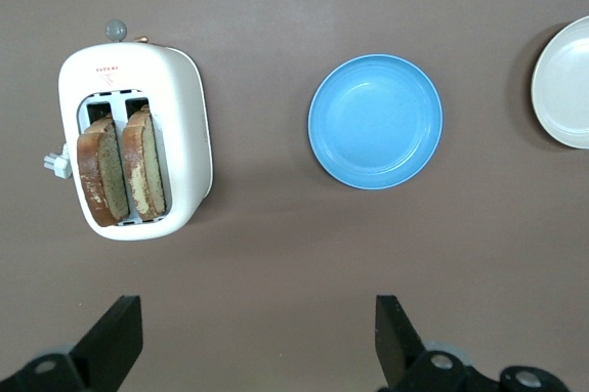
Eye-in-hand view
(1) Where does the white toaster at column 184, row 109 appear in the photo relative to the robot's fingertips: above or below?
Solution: above
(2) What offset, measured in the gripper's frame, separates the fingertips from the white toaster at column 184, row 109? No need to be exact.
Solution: left: 0.10 m, then up: 0.09 m, then forward: 0.30 m
